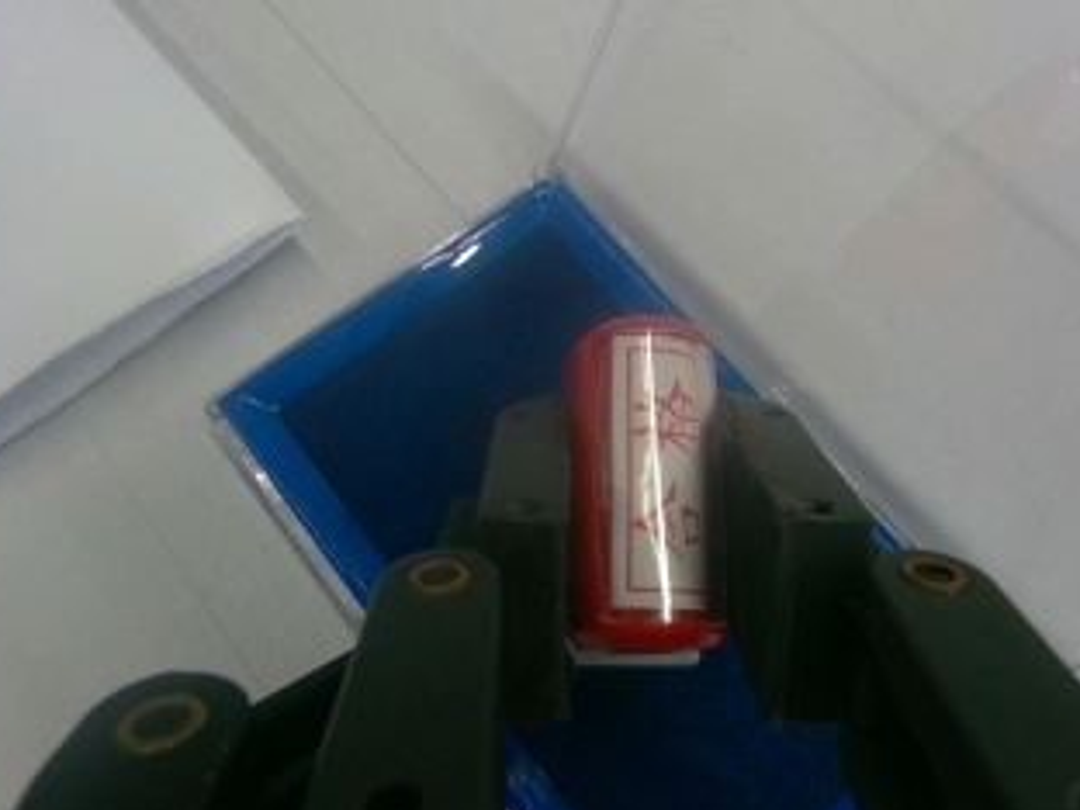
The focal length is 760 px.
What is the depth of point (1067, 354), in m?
0.172
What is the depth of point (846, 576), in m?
0.073
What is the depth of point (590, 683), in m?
0.130
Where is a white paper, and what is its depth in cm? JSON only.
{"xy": [64, 202], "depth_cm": 15.4}
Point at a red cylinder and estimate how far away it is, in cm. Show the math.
Location: (642, 375)
Edge pixels: (642, 319), (647, 652)
Span in the image = sqrt((647 - 642)^2 + (652 - 319)^2) = 333 px
Real span: about 4.1 cm
Depth = focal length * real span / span in the image = 760 * 4.1 / 333 = 9.4 cm
